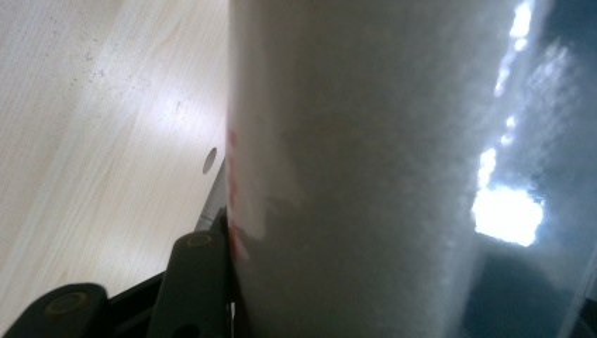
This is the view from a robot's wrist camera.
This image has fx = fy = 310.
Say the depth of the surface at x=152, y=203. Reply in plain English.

I'd estimate 39.7 centimeters.

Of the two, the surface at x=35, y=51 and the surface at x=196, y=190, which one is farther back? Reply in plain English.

The surface at x=196, y=190 is further away.

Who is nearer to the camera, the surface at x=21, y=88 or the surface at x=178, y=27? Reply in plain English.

The surface at x=21, y=88 is nearer.

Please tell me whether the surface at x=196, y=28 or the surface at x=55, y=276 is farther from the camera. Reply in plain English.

Looks like the surface at x=196, y=28.

